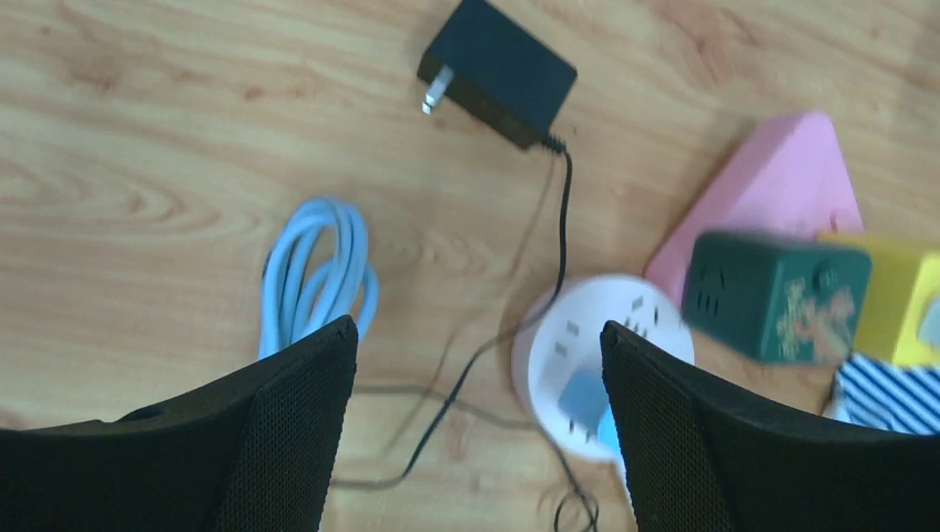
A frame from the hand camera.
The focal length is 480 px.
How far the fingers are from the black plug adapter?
The black plug adapter is 14.9 cm away.
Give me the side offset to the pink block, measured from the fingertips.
Roughly 16.9 cm right.
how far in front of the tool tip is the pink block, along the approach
About 12.7 cm, forward only.
